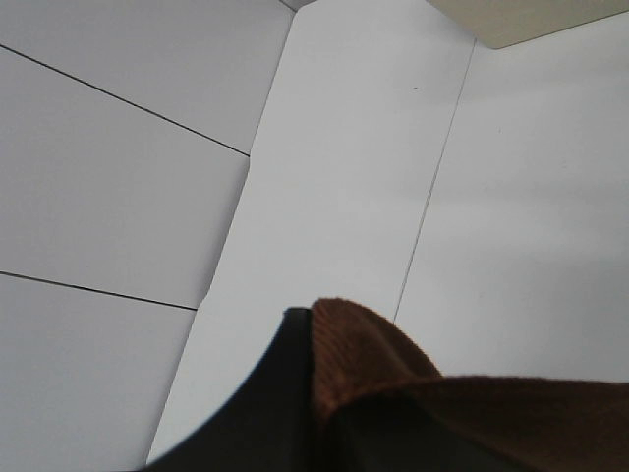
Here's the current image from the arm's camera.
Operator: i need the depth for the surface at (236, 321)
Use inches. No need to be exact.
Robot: approximately 39 inches
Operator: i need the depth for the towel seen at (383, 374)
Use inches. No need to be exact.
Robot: approximately 3 inches
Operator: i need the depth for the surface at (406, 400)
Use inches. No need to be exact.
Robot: approximately 3 inches
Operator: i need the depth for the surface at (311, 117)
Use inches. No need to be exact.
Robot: approximately 40 inches
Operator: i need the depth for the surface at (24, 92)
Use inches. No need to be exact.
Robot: approximately 32 inches
